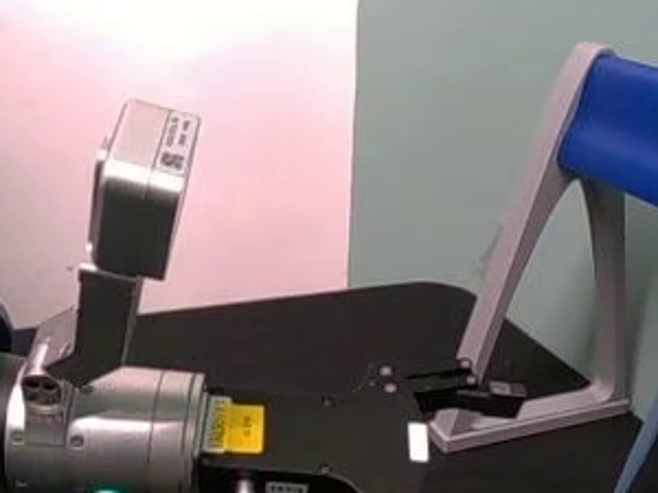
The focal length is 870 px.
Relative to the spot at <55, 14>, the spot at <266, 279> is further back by twenty centimetres.
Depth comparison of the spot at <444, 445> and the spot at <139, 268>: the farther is the spot at <444, 445>.
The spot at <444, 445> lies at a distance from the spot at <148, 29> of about sixty-two centimetres.
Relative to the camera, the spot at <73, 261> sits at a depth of one hundred seven centimetres.
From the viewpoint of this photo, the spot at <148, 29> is one hundred centimetres away.
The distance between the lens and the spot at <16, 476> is thirty-five centimetres.
